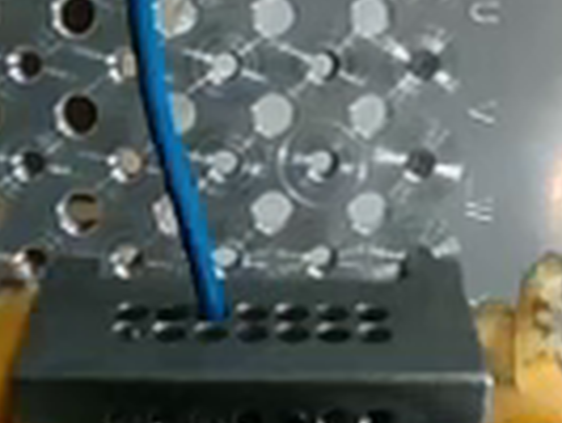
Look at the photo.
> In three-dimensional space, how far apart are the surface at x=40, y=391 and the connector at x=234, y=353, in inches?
0.7 in
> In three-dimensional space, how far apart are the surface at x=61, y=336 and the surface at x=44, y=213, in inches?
5.6 in
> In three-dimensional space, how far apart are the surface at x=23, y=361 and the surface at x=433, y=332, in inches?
1.5 in
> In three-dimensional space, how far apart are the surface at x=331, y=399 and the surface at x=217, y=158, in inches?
6.0 in
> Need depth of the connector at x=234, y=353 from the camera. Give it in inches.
4.6 in
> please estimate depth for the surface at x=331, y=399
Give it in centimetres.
11.5 cm
